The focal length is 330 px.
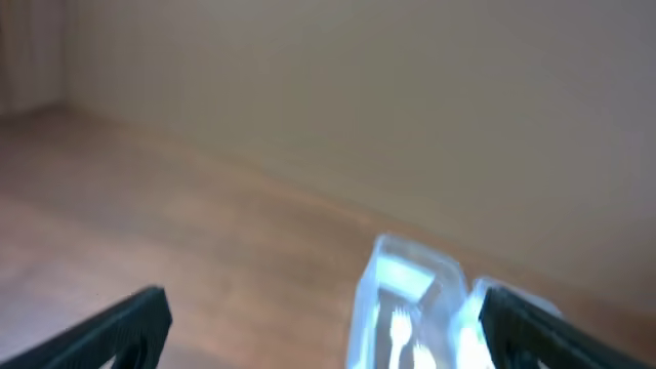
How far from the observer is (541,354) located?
7.0cm

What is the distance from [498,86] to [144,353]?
23.38 inches

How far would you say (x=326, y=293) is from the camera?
479 mm

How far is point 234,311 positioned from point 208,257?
9.1cm

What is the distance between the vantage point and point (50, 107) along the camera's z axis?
607mm

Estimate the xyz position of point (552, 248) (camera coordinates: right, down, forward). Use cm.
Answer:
(47.0, 13.2, 69.1)

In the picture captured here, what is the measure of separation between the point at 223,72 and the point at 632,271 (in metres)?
0.918

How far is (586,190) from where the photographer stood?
61.4 centimetres

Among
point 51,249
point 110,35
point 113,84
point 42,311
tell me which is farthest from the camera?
point 113,84

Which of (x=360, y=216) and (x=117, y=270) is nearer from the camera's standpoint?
(x=117, y=270)

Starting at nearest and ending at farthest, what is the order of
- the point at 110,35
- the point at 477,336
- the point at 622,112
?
the point at 477,336 → the point at 622,112 → the point at 110,35

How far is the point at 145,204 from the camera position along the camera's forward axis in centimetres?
49.5

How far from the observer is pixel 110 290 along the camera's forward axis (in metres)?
0.371

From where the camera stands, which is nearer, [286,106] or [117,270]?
[117,270]

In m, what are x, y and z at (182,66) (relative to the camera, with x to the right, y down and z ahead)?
(-0.258, -0.211, 0.583)

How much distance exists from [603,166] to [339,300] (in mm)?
525

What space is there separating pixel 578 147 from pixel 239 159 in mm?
622

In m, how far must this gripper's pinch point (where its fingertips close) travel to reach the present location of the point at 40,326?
0.372

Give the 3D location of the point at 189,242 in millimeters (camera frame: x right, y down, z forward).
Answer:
(-197, 80, 466)

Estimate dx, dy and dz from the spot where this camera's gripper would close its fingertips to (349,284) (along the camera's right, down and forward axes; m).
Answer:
(0.031, 0.118, 0.415)

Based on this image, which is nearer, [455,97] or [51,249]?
[51,249]

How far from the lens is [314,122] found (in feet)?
1.997

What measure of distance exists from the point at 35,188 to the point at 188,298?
27.1cm

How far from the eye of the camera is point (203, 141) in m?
0.658

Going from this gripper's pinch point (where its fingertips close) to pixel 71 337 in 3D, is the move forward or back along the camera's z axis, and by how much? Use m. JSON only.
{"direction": "back", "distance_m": 0.031}

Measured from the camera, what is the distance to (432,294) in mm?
508

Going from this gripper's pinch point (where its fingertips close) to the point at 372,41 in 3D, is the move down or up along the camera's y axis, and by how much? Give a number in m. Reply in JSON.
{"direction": "up", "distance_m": 0.262}
